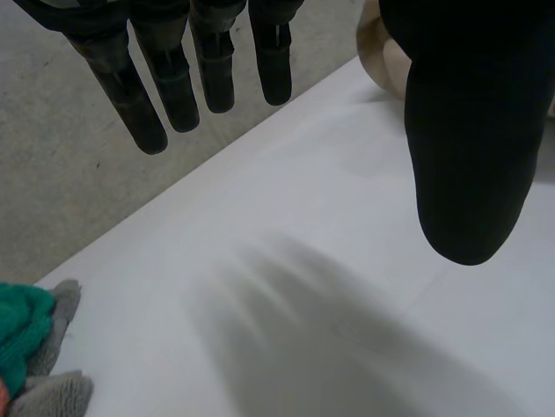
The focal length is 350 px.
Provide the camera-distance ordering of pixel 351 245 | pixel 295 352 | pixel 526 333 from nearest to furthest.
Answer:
pixel 526 333 → pixel 295 352 → pixel 351 245

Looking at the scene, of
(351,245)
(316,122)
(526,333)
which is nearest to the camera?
(526,333)

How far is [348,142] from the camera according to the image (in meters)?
0.381

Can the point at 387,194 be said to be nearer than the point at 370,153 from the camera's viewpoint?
Yes

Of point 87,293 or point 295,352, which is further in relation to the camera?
point 87,293

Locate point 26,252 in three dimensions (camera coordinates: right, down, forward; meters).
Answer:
(-0.407, 0.072, 0.557)

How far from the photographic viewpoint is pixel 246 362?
0.650 ft

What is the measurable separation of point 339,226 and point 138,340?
0.590 feet

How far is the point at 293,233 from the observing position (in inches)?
11.19

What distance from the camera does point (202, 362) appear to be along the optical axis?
0.215m

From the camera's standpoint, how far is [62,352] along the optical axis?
31.3 centimetres

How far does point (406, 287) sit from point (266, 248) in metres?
0.126

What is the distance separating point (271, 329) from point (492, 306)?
0.119m

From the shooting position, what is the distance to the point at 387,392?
0.482 feet

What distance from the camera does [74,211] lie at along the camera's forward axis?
0.578 m

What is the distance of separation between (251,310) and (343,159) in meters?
0.188

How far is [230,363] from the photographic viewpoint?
0.203 m

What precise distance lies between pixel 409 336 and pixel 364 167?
0.182m

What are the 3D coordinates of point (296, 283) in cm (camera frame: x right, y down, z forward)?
(1.3, 5.1, 23.2)

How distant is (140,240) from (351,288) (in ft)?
1.137

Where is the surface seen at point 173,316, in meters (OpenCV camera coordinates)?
(-0.082, 0.085, 0.271)

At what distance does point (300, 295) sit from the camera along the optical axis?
8.71 inches

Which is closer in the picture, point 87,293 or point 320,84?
point 87,293
